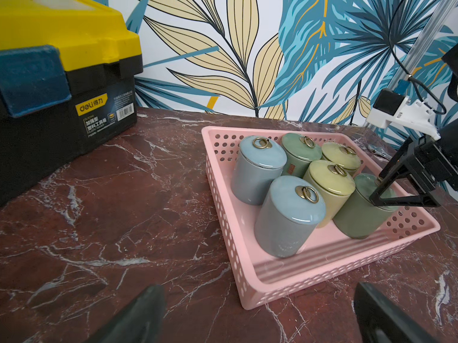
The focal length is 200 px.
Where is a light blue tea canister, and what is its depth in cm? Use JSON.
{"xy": [292, 212], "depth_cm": 24.4}
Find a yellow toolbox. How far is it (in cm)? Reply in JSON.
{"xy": [57, 62], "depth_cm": 22.8}
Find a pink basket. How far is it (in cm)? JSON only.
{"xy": [272, 274], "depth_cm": 27.5}
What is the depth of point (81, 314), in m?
0.195
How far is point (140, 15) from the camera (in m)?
0.397
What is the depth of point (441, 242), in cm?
43.1
